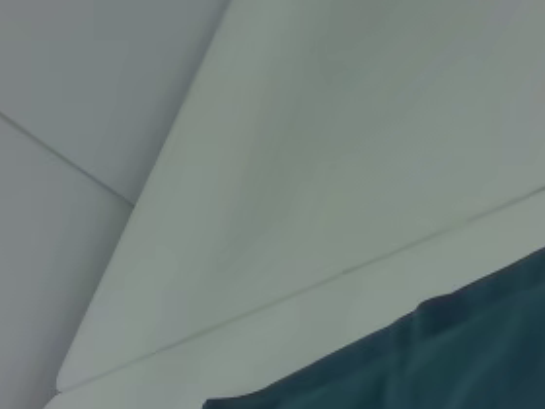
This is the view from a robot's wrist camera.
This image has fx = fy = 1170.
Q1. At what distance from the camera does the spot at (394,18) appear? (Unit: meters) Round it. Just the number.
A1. 0.83

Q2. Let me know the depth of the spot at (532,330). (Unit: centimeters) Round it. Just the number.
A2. 49

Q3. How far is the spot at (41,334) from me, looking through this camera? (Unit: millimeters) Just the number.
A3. 1013

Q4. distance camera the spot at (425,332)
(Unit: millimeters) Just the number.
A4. 558

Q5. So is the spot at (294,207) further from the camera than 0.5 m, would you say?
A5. yes

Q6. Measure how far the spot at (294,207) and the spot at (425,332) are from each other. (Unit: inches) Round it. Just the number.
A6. 9

